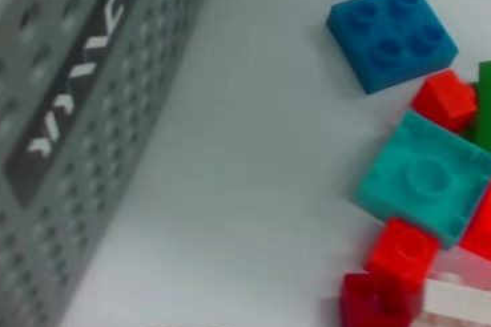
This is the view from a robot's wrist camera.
The real width of the blocks at pixel x=429, y=177 is roughly 31 millimetres.
